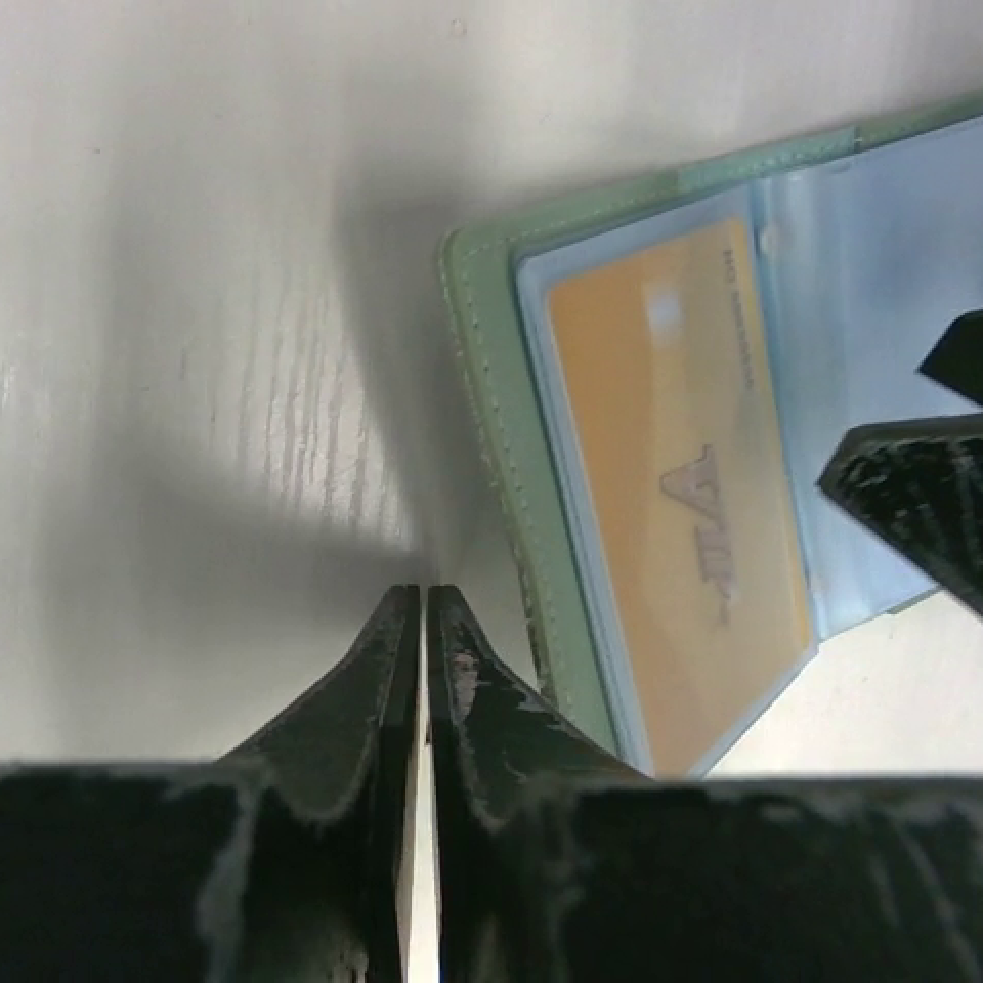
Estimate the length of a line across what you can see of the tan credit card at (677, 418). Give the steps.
Physical size ≈ 8.4 cm
Opposite edges: (644, 251), (738, 723)
Size in pixels = sqrt((738 - 644)^2 + (723 - 251)^2) = 481 px
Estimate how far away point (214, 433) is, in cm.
13.3
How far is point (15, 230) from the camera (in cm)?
11.8
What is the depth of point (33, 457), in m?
0.124
